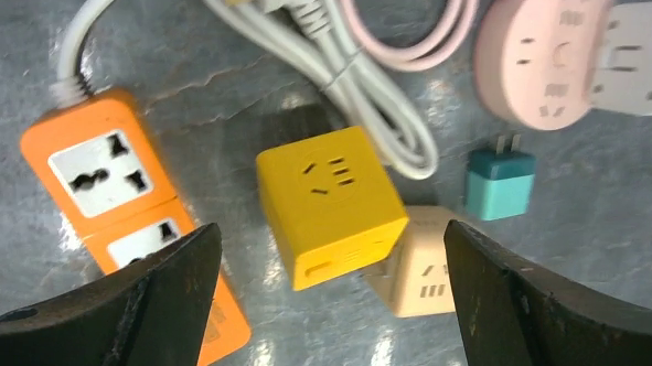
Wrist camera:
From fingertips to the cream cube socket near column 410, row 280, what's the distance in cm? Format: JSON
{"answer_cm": 12.0}
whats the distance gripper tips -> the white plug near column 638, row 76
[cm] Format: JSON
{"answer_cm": 22.4}
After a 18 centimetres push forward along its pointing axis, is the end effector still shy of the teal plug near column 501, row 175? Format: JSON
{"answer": false}
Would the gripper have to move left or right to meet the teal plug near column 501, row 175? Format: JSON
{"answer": "right"}
